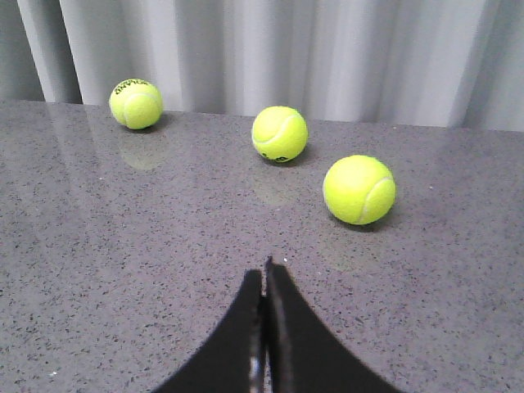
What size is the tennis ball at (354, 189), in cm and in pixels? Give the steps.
Real size ≈ 6.4 cm
Edges: (323, 189), (395, 189)
Size in pixels = 395 − 323 = 72 px
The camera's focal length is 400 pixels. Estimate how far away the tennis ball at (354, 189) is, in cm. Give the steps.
Distance = focal length × real size ÷ size in pixels = 400 × 6.4 ÷ 72 = 35.6 cm
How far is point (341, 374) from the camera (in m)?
0.065
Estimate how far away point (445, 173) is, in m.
0.480
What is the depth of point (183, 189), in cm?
44.2
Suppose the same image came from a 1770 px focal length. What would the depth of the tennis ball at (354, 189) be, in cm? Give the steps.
Distance = focal length × real size ÷ size in pixels = 1770 × 6.4 ÷ 72 = 157.3 cm
